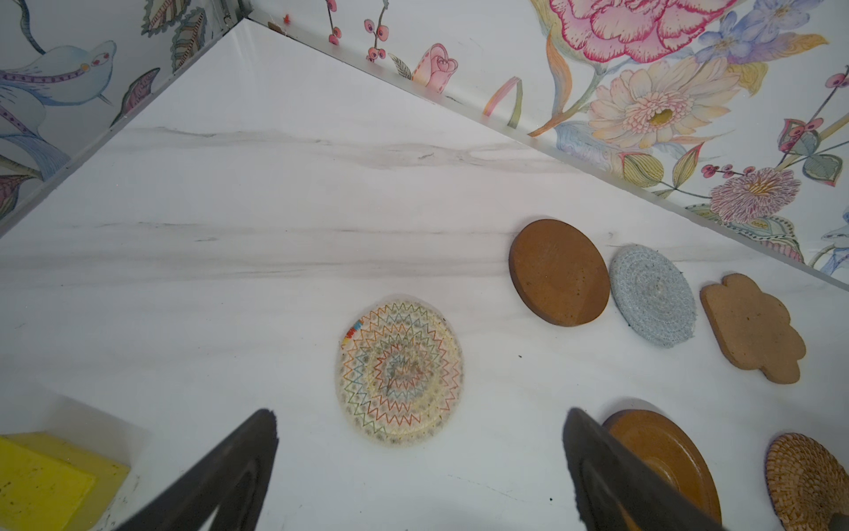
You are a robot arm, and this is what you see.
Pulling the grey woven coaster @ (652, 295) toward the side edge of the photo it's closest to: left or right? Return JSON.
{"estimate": "right"}
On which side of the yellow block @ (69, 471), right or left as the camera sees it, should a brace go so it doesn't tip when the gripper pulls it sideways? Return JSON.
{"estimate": "right"}
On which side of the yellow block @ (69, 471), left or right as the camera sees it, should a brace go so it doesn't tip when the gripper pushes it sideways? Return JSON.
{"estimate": "left"}
